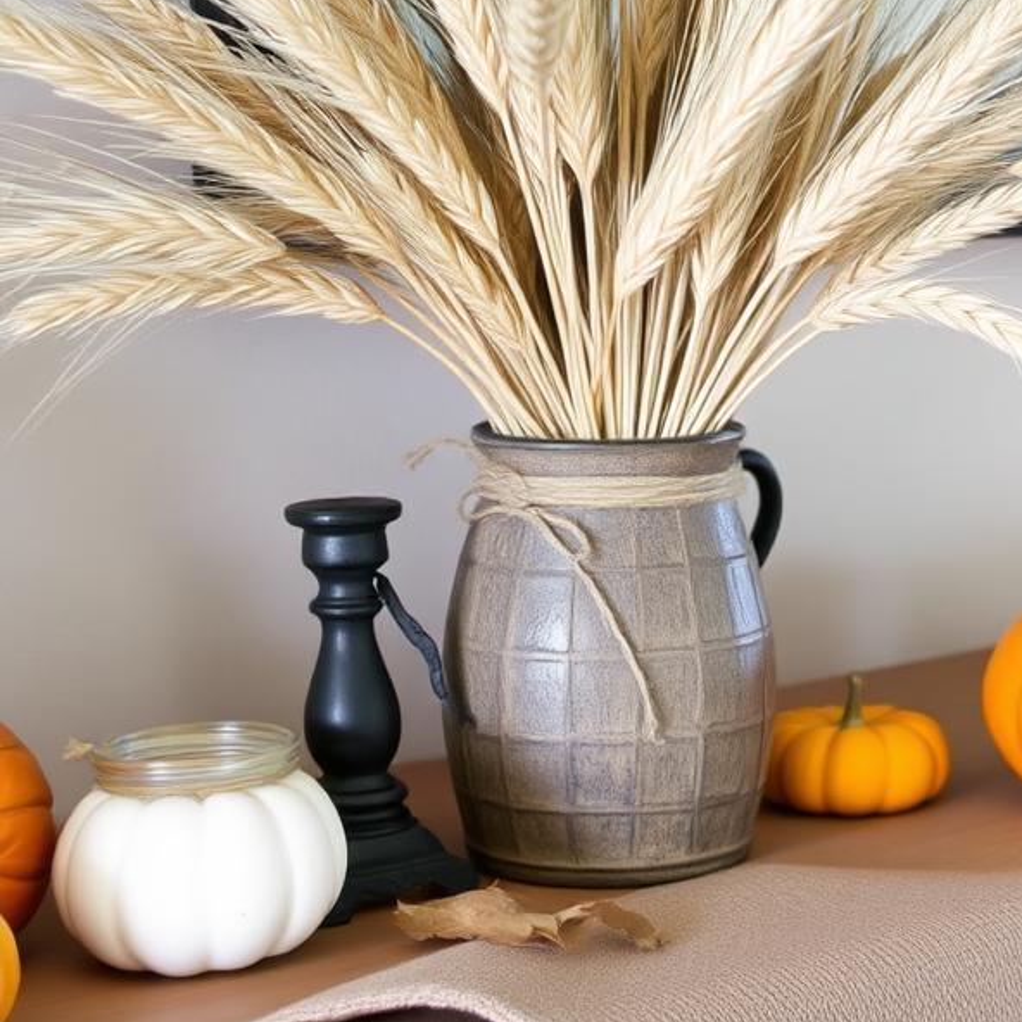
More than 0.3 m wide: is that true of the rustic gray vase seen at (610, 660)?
no
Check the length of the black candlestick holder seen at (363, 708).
about 0.17 m
